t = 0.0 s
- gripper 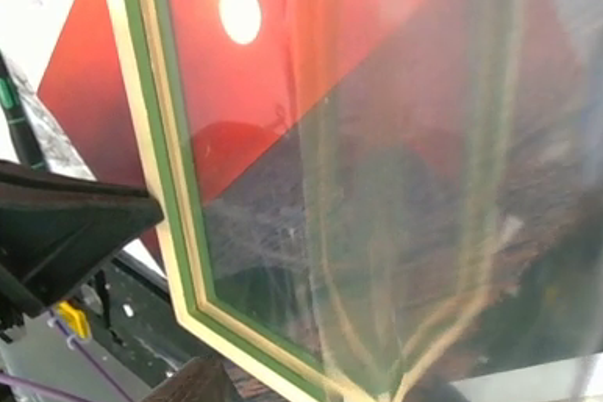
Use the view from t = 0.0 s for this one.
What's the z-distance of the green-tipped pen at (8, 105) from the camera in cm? 45 centimeters
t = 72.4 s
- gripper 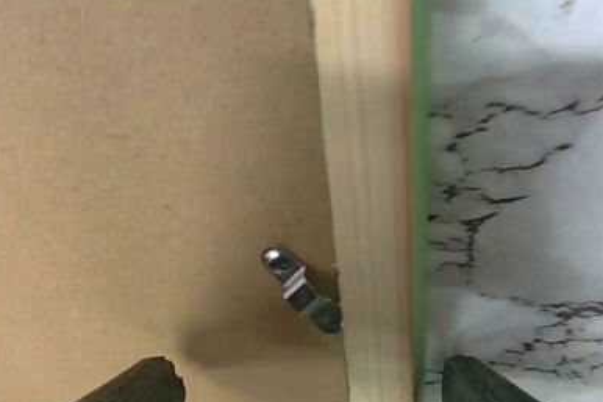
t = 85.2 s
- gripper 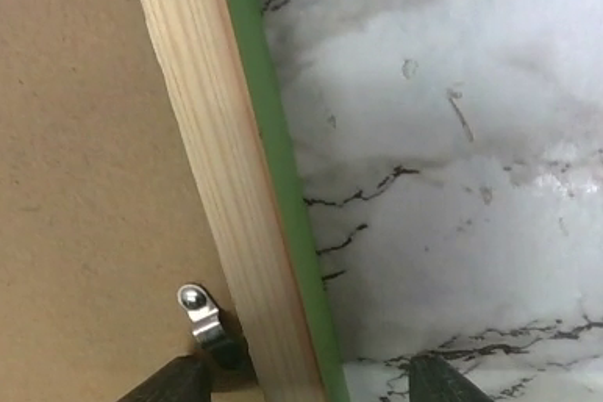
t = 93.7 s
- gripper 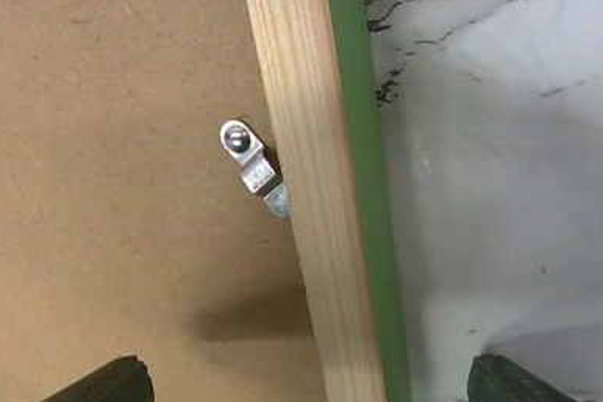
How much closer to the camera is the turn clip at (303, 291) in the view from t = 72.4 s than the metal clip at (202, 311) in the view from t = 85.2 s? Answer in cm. 2 centimeters
